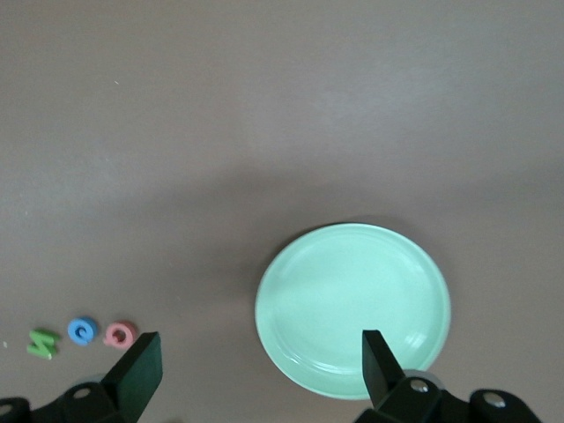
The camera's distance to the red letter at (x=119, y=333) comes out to 16.1 in.
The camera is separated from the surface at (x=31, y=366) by 16.8 in.
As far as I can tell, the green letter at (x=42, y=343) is 16.1 in from the camera.
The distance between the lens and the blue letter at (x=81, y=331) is 15.9 in.
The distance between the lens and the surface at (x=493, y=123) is 13.0 in.
